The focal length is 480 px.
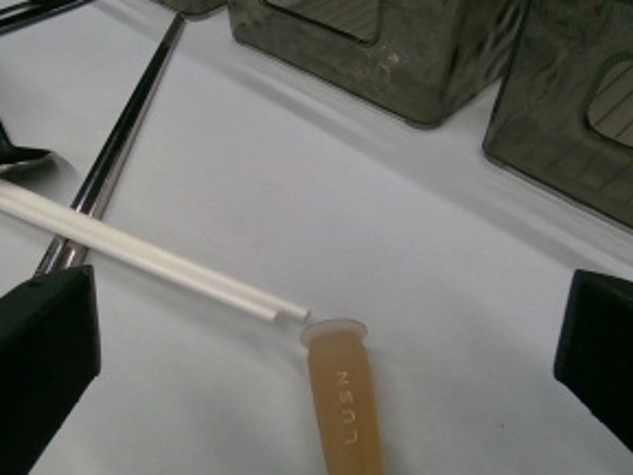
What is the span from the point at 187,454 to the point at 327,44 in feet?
0.64

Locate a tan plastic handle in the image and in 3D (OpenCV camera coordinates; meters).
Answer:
(344,410), at (0.007, 0.047, 0.129)

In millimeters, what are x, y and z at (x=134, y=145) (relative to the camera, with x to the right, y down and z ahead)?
(-90, -46, 230)

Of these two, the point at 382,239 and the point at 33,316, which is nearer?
the point at 33,316

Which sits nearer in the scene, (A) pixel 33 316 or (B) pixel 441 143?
(A) pixel 33 316

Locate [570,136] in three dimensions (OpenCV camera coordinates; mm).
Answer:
(93, -37, 184)

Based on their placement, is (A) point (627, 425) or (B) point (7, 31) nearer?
(A) point (627, 425)

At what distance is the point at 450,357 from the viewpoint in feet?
0.51

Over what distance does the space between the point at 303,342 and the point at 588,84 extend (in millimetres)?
130

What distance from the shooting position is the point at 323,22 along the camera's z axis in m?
0.24

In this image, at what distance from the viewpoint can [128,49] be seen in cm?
29.3

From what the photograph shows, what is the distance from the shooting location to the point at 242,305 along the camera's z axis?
168 millimetres

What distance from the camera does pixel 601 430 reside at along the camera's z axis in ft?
0.46

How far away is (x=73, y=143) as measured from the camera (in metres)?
0.23

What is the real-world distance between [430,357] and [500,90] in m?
0.11

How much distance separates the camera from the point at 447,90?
0.22m

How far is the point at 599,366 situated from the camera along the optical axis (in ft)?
0.28

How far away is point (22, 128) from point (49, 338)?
0.727ft
